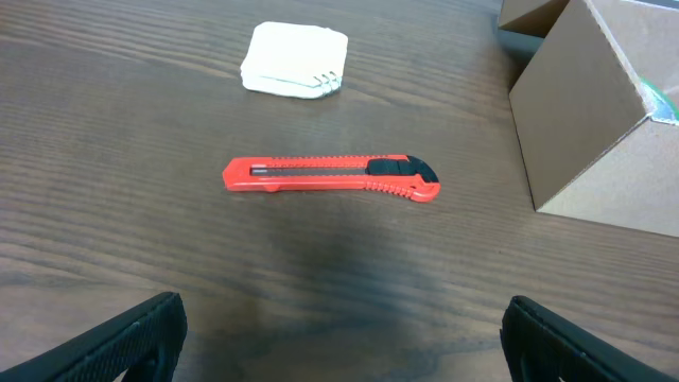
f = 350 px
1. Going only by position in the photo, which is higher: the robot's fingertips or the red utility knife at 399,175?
The red utility knife at 399,175 is higher in the photo.
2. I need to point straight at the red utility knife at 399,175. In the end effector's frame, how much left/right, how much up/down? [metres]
Move 0.039 m to the right and 0.023 m down.
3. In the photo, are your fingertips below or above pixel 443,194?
The fingertips appear below pixel 443,194 in the photo.
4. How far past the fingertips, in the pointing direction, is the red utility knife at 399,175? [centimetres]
15.0 cm ahead.
